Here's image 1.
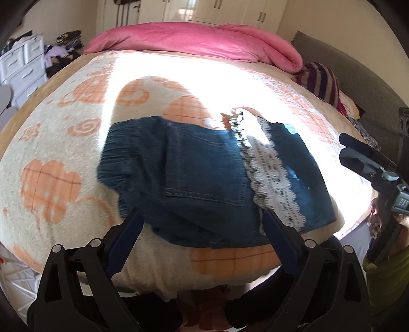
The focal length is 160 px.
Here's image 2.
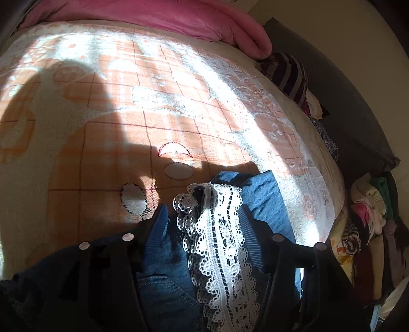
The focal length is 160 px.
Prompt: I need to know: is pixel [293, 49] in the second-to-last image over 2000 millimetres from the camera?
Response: No.

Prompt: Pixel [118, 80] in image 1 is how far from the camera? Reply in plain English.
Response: The camera is 336 millimetres from pixel [118, 80] in image 1.

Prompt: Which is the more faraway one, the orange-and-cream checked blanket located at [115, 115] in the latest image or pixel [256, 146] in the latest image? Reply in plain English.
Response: Pixel [256, 146] in the latest image, by depth.

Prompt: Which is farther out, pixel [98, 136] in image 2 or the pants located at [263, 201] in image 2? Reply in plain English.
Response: the pants located at [263, 201] in image 2

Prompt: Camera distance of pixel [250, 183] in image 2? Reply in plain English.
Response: 195 millimetres from the camera.

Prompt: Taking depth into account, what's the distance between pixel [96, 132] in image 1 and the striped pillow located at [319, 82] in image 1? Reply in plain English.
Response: I get 1312 millimetres.

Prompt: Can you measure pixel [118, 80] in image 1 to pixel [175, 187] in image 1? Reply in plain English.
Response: It's about 385 millimetres.

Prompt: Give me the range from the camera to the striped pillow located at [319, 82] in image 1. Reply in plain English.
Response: I'd say 780 millimetres.

